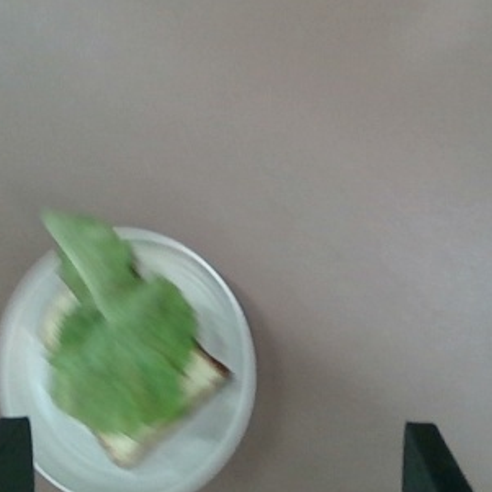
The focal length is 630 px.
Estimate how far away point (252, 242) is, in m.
0.486
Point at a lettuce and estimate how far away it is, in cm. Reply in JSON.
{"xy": [121, 352], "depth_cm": 46.2}
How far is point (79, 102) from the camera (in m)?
0.533
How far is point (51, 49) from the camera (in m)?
0.547
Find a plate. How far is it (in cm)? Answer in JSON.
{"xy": [198, 450], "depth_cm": 45.7}
